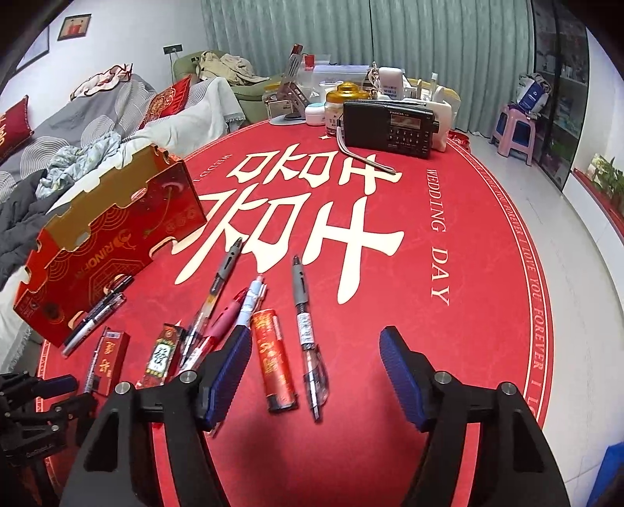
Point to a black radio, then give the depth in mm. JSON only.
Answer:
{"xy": [389, 125], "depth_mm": 333}

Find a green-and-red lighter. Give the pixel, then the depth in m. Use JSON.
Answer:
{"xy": [162, 353], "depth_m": 0.154}

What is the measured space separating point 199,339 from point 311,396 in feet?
0.321

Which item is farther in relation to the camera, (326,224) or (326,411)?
(326,224)

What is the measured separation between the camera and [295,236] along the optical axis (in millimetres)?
243

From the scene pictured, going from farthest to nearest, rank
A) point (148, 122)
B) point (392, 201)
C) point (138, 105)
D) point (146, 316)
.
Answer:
point (138, 105) > point (148, 122) > point (392, 201) > point (146, 316)

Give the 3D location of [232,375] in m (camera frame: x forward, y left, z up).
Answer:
(0.087, 0.033, -0.044)

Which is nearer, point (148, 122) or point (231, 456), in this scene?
point (231, 456)

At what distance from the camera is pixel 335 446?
11.7 cm

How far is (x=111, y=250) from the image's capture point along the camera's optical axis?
0.630ft

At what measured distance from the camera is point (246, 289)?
197mm

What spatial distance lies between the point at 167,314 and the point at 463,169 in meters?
0.463

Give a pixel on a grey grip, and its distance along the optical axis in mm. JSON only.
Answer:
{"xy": [306, 332], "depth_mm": 162}

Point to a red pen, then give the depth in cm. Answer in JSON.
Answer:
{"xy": [222, 324], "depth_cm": 17.2}

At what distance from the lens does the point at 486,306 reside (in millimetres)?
168

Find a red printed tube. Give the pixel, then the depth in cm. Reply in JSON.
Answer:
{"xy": [273, 363], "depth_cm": 14.9}

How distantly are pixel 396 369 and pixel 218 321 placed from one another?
5.35 inches

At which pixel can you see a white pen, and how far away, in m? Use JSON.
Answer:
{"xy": [252, 300], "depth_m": 0.186}

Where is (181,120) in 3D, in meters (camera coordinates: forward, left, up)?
(1.002, 0.735, 0.812)

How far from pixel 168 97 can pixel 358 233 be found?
1639 mm

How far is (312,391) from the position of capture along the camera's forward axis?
13.6 centimetres

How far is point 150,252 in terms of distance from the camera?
23.5 cm

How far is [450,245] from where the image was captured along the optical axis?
0.218 m
